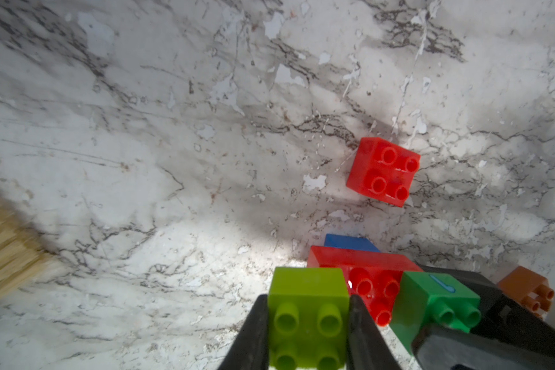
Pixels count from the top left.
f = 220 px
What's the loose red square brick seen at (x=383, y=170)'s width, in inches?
I'd estimate 1.4 in.
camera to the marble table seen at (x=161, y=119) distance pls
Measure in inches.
Maybe 4.4 in.
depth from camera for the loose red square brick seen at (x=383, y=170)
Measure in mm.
124 mm from the camera.
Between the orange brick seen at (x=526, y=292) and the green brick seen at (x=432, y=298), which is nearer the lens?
The green brick.
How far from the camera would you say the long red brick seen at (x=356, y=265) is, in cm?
Its depth is about 10.9 cm.
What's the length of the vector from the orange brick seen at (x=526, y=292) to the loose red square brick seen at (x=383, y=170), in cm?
approx 17.4 cm
